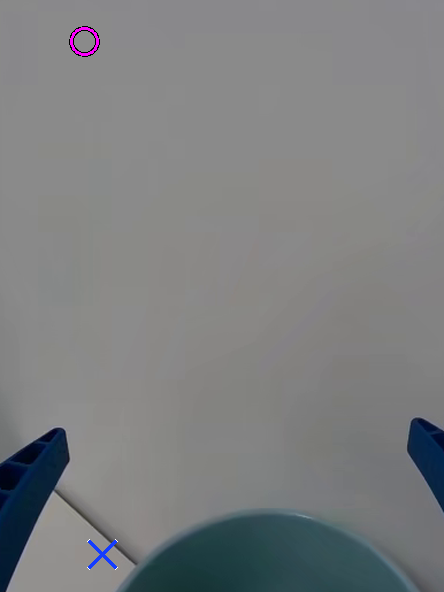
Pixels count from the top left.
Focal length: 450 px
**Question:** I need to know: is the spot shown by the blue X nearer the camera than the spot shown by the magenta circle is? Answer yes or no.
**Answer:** no

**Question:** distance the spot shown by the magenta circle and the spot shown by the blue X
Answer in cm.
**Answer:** Roughly 55.4 cm.

